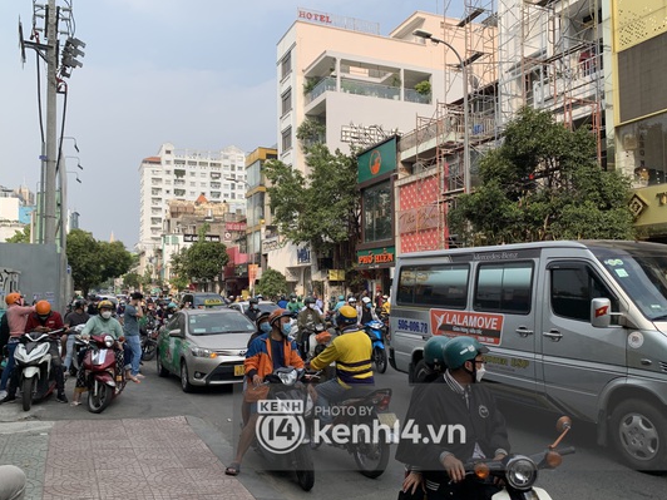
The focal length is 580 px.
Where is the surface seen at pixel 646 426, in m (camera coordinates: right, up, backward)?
(3.01, -1.70, -5.50)

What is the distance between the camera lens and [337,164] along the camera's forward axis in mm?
34286

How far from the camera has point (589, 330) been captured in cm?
622

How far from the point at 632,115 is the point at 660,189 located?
2.39 m

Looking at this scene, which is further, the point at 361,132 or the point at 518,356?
the point at 361,132

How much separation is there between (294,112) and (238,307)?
98.3ft

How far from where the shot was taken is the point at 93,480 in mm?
5063

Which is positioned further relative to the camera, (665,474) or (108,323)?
(108,323)

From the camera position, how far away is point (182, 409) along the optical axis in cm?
866

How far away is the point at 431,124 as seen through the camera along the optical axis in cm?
2770

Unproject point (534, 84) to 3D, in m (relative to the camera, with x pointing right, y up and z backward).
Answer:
(7.60, 6.24, -21.93)

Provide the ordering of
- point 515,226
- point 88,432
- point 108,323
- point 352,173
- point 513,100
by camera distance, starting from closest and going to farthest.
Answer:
point 88,432
point 108,323
point 515,226
point 513,100
point 352,173

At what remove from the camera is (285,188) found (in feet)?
114

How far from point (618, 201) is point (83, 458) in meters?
14.2

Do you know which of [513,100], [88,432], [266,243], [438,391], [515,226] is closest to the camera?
[438,391]

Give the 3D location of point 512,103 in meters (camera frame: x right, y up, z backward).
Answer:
(7.52, 6.17, -24.46)

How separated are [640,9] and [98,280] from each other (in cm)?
5369

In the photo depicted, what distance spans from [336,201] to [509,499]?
3209cm

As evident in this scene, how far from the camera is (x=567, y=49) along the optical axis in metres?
20.6

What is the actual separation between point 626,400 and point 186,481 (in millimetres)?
4315

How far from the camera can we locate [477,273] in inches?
327

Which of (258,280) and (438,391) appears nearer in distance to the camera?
(438,391)

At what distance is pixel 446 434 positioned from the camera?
116 inches
